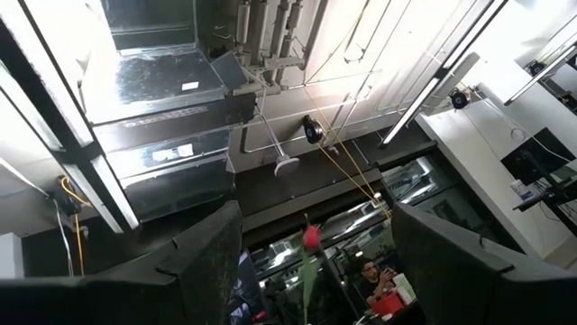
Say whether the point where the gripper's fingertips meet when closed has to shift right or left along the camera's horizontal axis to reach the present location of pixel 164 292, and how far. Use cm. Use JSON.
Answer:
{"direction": "left", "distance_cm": 3.4}

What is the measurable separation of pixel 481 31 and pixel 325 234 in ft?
9.33

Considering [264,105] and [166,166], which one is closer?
[166,166]

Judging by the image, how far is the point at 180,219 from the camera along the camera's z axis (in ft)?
11.12

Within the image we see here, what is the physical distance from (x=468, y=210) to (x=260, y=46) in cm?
470.9

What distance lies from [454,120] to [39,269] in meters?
6.33

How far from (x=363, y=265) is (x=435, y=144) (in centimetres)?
287.3

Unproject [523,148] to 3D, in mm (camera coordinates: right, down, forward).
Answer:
(2130, -125, 2695)

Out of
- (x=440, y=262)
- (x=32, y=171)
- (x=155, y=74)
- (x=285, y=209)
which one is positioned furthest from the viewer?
(x=285, y=209)

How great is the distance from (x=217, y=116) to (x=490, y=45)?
4.41m

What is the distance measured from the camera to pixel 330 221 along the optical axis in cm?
411.7

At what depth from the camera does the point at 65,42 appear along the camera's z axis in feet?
5.53

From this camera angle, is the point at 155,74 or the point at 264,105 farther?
the point at 264,105

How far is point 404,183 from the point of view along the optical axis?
5.20 m

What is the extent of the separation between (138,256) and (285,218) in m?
1.68

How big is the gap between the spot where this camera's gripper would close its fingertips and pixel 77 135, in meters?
1.67

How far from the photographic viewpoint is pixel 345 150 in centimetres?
474.2

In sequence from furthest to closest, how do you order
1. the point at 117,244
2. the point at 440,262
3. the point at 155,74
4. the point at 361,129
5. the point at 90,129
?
the point at 361,129
the point at 117,244
the point at 155,74
the point at 90,129
the point at 440,262

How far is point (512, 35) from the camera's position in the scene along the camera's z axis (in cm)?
442.8

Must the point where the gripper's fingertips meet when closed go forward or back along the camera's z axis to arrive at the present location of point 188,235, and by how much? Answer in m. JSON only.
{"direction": "back", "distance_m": 0.033}

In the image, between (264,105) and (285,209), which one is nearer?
(264,105)

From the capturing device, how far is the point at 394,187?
5115mm

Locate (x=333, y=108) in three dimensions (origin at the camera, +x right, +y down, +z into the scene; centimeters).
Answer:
(50.5, -68.9, 379.8)

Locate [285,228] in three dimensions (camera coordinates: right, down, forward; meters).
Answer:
(-0.108, 0.823, 3.612)

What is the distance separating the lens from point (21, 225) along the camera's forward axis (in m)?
2.82

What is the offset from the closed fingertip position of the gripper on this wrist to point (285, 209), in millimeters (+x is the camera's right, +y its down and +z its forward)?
(-121, 584, 3589)

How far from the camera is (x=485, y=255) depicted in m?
0.07
